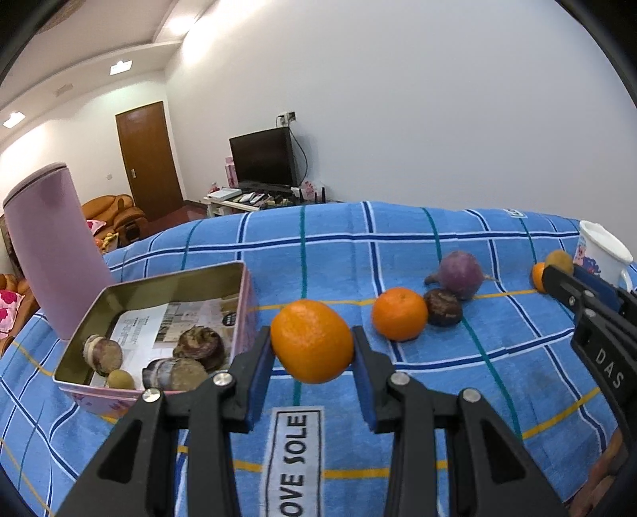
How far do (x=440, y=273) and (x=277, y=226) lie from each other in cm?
19.5

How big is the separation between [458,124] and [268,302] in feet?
3.914

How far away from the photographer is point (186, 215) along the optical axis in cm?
338.0

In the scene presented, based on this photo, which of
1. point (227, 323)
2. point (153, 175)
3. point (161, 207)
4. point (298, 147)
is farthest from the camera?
point (161, 207)

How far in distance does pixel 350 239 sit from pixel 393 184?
1.171 m

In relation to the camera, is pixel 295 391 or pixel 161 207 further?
pixel 161 207

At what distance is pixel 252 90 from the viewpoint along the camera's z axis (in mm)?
1601

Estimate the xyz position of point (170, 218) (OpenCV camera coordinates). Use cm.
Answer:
(-231.8, -88.5, 342.9)

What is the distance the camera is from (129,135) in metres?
2.649

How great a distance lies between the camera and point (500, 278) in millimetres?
234

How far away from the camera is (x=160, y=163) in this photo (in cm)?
326.7

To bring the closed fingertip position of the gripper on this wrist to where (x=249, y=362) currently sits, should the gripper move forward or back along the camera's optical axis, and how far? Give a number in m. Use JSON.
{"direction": "back", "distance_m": 0.043}

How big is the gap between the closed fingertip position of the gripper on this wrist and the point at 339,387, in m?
0.060

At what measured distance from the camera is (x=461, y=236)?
9.87 inches

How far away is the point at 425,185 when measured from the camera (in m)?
1.139

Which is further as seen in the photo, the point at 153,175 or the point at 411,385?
the point at 153,175

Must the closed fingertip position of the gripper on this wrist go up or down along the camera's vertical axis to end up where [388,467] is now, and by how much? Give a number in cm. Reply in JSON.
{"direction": "down", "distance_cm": 8.1}

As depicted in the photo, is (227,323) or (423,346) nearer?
(423,346)

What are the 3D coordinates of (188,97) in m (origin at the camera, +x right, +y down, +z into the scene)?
(-1.683, -2.371, 2.351)

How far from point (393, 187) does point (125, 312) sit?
4.452 feet

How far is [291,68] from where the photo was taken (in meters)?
1.264

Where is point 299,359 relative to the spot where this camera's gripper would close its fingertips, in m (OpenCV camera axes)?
(-0.005, 0.001, -0.036)

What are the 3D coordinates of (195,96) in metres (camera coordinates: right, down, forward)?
(-1.473, -2.223, 2.209)

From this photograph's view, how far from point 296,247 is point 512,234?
286 millimetres

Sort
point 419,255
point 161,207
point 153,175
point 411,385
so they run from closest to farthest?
point 411,385 → point 419,255 → point 153,175 → point 161,207

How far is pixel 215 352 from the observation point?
0.180m

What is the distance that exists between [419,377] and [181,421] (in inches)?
6.26
